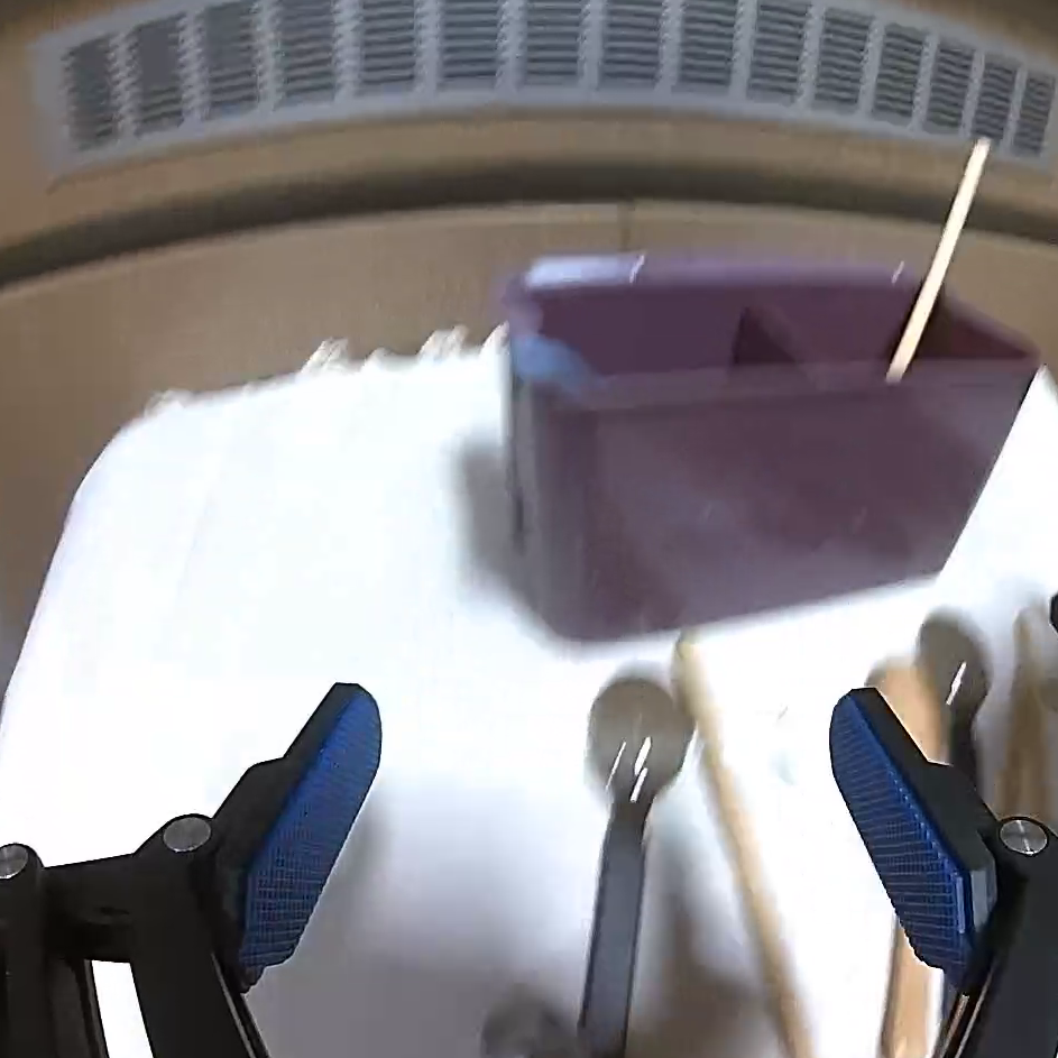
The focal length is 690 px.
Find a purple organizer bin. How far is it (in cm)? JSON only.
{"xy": [714, 450], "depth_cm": 18.9}
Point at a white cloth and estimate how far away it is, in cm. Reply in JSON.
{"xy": [259, 546], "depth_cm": 26.1}
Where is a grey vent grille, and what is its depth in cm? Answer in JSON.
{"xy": [440, 30], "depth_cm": 25.2}
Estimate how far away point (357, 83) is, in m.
0.259
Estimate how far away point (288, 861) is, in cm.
7.2
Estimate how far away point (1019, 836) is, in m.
0.067
